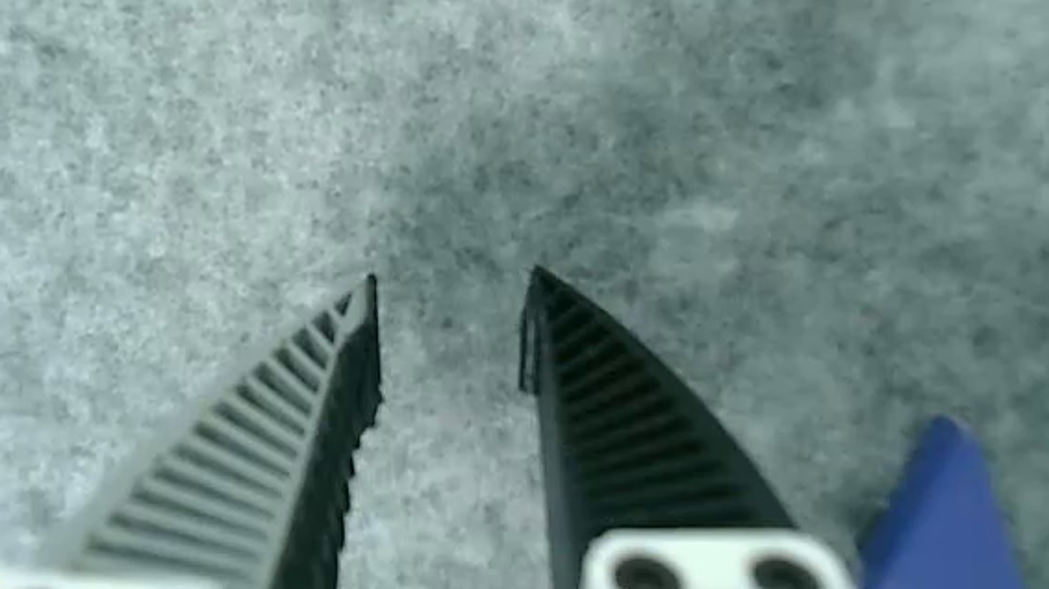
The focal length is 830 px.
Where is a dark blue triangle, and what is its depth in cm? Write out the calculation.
Location: (949, 541)
Edge pixels: (863, 574), (1006, 528)
Span in the image = sqrt((1006 - 863)^2 + (574 - 528)^2) = 150 px
Real span ≈ 2.0 cm
Distance from the camera = focal length * real span / span in the image = 830 * 2.0 / 150 = 11.1 cm
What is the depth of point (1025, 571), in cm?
12.6
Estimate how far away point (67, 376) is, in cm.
13.7
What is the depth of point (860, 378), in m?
0.12
